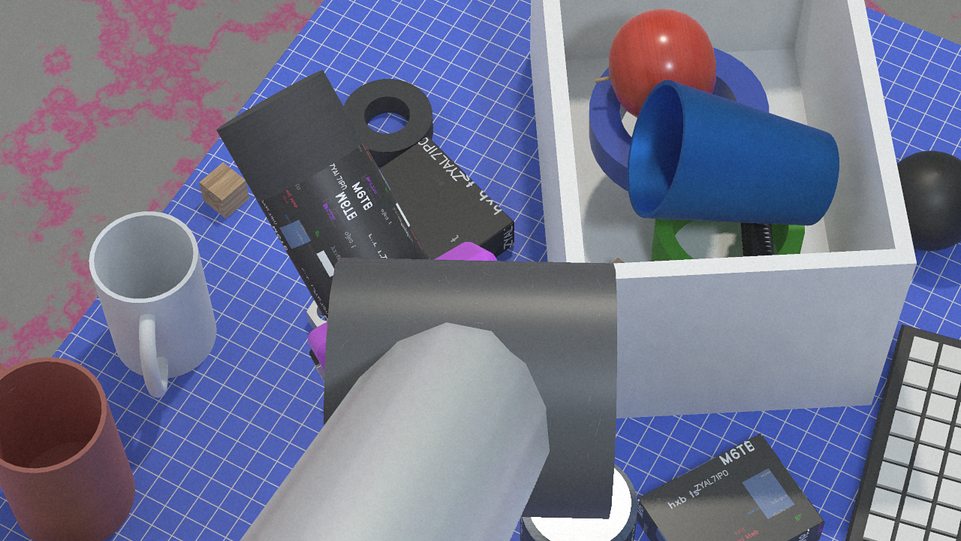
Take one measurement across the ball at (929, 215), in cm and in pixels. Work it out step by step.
Actual size ≈ 6.5 cm
Edges: (929, 151), (929, 250)
Size in the image = 250 - 151 = 99 px
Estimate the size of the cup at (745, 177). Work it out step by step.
Actual size ≈ 12.8 cm
Edges: (631, 140), (828, 205)
Size in the image = sqrt((828 - 631)^2 + (205 - 140)^2) = 207 px
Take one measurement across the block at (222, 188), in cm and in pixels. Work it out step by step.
Actual size ≈ 3.0 cm
Edges: (210, 173), (238, 207)
Size in the image = sqrt((238 - 210)^2 + (207 - 173)^2) = 44 px
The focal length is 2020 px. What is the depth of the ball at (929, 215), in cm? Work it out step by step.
Depth = focal length * actual size / size in the image = 2020 * 6.5 / 99 = 132.6 cm
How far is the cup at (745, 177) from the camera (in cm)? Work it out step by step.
Depth = focal length * actual size / size in the image = 2020 * 12.8 / 207 = 124.9 cm
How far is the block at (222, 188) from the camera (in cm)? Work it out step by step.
Depth = focal length * actual size / size in the image = 2020 * 3.0 / 44 = 137.7 cm
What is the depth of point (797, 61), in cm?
144.4
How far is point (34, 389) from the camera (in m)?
1.226
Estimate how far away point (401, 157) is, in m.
1.375
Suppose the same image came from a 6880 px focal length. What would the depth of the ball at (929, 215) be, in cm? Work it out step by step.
Depth = focal length * actual size / size in the image = 6880 * 6.5 / 99 = 451.7 cm
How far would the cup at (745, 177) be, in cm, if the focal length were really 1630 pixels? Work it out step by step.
Depth = focal length * actual size / size in the image = 1630 * 12.8 / 207 = 100.8 cm
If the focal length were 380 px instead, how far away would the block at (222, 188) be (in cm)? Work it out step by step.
Depth = focal length * actual size / size in the image = 380 * 3.0 / 44 = 25.9 cm
